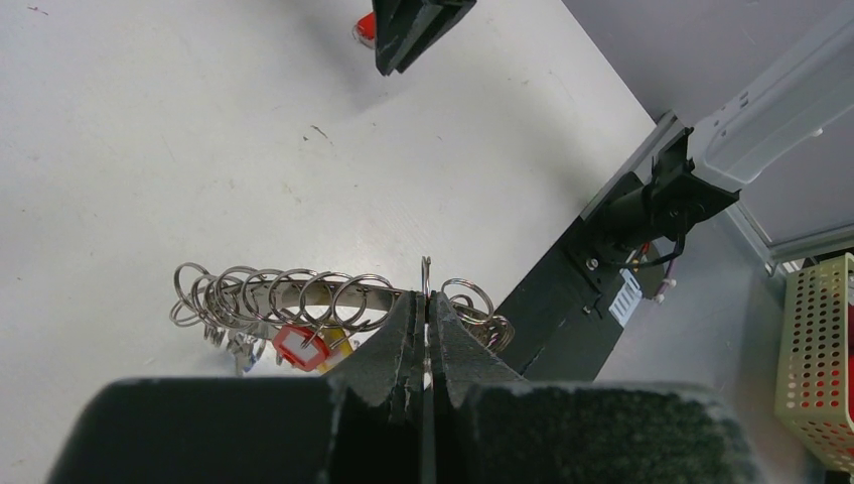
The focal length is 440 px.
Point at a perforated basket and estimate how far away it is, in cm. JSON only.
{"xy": [811, 398], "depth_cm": 57.0}
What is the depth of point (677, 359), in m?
0.54
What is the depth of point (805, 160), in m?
0.63
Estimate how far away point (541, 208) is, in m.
0.51
